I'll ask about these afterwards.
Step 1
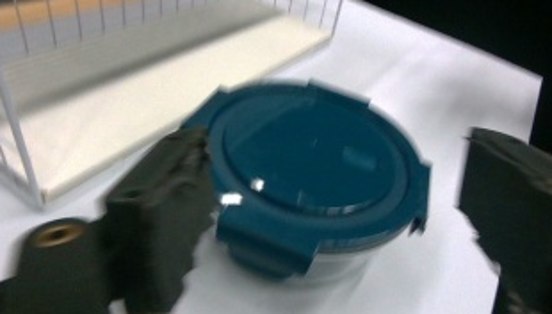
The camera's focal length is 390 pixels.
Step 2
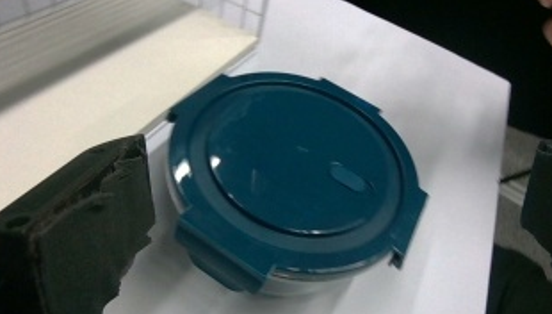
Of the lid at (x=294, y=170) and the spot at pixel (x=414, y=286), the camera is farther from the spot at pixel (x=414, y=286).
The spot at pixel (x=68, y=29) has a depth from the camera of 0.336m.
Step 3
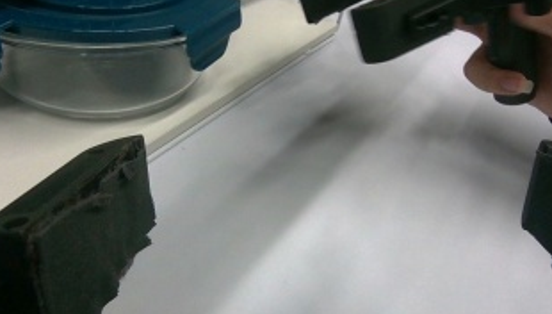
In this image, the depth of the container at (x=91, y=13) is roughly 0.180m.
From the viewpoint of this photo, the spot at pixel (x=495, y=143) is 0.308m away.
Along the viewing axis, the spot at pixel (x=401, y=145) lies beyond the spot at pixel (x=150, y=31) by 0.106m.
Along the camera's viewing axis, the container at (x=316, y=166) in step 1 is 0.224m out.
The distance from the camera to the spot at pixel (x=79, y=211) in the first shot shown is 0.260m.
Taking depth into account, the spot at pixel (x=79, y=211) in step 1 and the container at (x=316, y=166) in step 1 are 0.157m apart.
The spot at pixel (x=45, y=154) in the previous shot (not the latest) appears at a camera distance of 0.254m.
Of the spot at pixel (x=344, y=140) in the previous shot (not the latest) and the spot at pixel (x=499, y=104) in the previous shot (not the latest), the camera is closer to the spot at pixel (x=344, y=140) in the previous shot (not the latest).
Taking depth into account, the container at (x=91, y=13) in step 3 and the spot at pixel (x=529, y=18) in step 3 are 0.213m apart.
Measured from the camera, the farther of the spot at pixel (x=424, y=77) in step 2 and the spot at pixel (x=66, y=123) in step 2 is the spot at pixel (x=424, y=77) in step 2.
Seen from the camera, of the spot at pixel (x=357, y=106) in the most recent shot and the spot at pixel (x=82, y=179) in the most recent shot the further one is the spot at pixel (x=357, y=106) in the most recent shot.
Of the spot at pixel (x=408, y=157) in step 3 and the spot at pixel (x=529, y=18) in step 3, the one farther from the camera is the spot at pixel (x=408, y=157) in step 3.
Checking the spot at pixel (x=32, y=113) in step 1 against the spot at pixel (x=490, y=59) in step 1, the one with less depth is the spot at pixel (x=32, y=113) in step 1.
